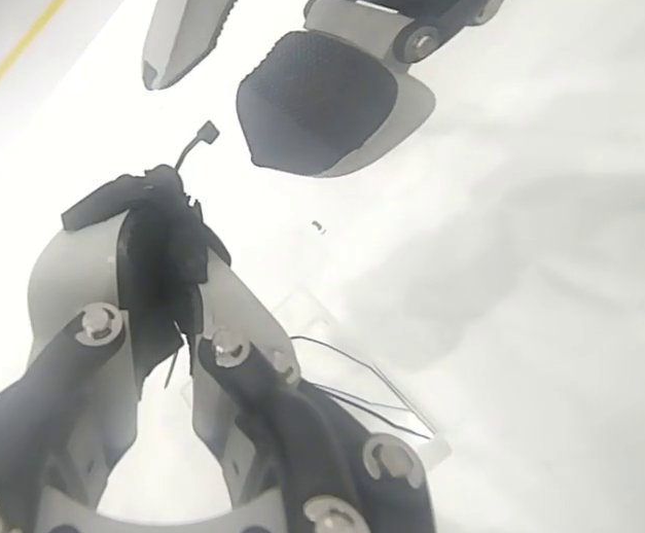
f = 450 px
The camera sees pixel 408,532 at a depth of 7.5 cm.
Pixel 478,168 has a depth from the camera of 31.5 cm.
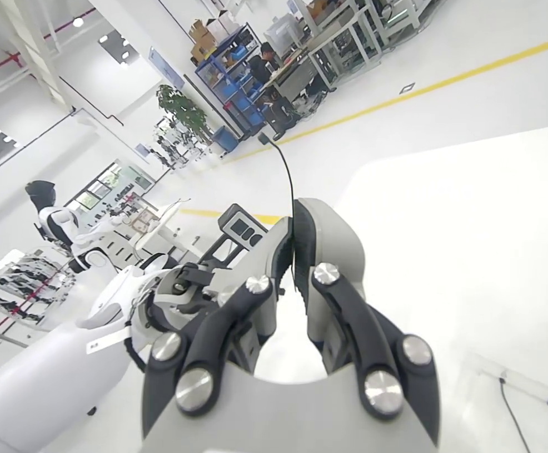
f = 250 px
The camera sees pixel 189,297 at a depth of 21.1 cm.
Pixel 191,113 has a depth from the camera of 518.8 cm.
